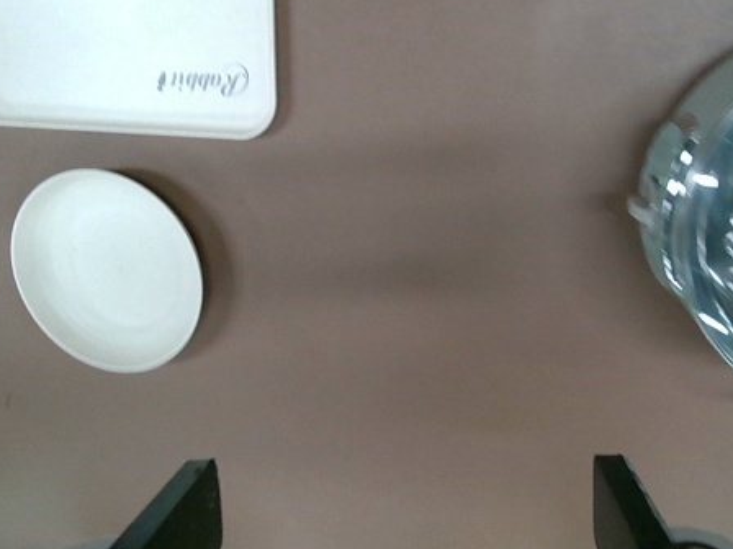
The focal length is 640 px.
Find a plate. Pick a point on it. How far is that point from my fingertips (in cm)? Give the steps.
Where the fingertips would meet: pixel (407, 468), depth ≈ 16.4 cm
Plate: pixel (105, 260), depth ≈ 61.0 cm
Ahead = object depth - fingertip depth = 61.0 - 16.4 = 44.6 cm
Right of the fingertips ≈ -32.2 cm
Down from the fingertips ≈ -3.8 cm
Total distance = √(ahead² + right² + down²) = √(44.6² + (-32.2)² + (-3.8)²) = 55.1 cm
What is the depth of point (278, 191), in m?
0.56
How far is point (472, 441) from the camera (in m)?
0.59
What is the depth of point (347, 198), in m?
0.55
